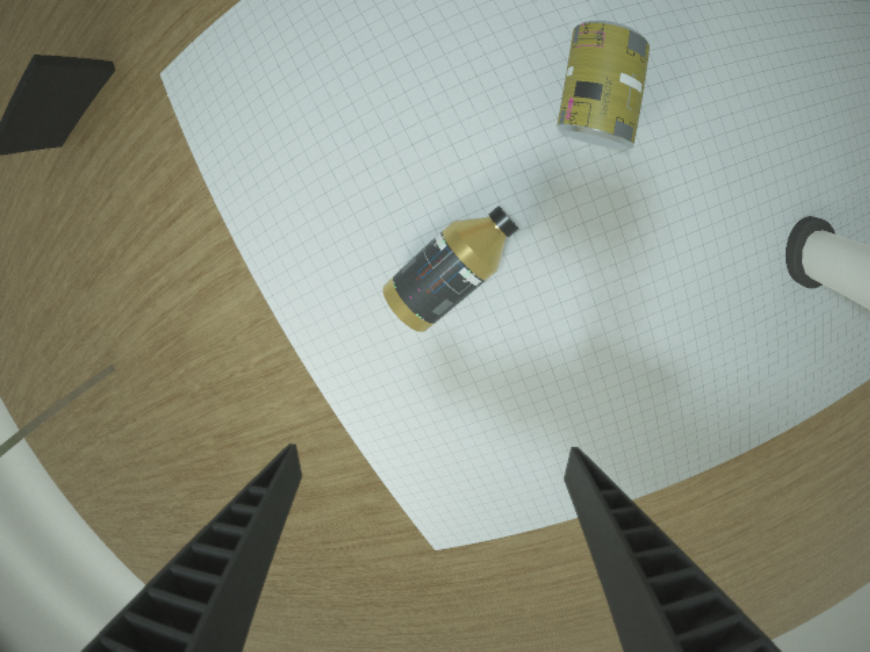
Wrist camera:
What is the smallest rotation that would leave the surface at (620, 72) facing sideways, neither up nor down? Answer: approx. 84°
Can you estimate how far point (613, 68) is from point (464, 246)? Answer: approx. 209 millimetres
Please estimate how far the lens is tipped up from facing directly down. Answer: approx. 24°
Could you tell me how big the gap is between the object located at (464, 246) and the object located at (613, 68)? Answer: approx. 93 millimetres
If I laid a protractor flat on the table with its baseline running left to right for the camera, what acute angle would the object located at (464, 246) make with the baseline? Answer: approx. 44°
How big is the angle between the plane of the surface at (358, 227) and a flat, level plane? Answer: approx. 0°
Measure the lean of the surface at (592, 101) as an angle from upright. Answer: approx. 64°
